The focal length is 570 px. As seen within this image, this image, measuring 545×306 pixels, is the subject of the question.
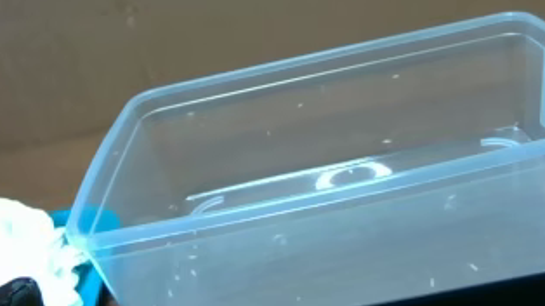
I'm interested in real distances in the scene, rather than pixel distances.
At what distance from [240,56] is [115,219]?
310mm

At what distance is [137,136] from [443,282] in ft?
0.778

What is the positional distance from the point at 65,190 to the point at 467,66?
1.265 ft

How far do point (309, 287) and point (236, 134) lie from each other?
17.3cm

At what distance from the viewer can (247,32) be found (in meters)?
0.602

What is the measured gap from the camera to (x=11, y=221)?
0.430 meters

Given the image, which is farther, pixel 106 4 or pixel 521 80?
pixel 106 4

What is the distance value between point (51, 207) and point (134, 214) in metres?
0.183

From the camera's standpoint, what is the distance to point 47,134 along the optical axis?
67.3 cm

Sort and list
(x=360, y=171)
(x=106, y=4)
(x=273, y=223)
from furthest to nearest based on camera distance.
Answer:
(x=106, y=4), (x=360, y=171), (x=273, y=223)

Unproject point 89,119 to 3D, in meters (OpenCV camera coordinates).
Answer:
(-0.209, -0.040, 0.661)

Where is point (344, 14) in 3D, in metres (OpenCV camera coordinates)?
(0.078, -0.148, 0.590)

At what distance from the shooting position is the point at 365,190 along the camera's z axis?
0.272 m

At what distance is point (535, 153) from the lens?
264 mm

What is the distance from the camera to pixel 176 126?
451 millimetres

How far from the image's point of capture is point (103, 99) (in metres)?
0.649

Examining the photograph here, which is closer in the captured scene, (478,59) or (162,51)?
(478,59)

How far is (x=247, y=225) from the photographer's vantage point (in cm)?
28.4

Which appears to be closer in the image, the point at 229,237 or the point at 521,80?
the point at 229,237

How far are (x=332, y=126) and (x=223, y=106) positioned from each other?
8.9 centimetres

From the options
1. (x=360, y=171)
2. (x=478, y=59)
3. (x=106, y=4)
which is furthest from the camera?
(x=106, y=4)

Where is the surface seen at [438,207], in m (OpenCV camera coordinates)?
(0.084, 0.028, 0.284)

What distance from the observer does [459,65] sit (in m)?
0.426
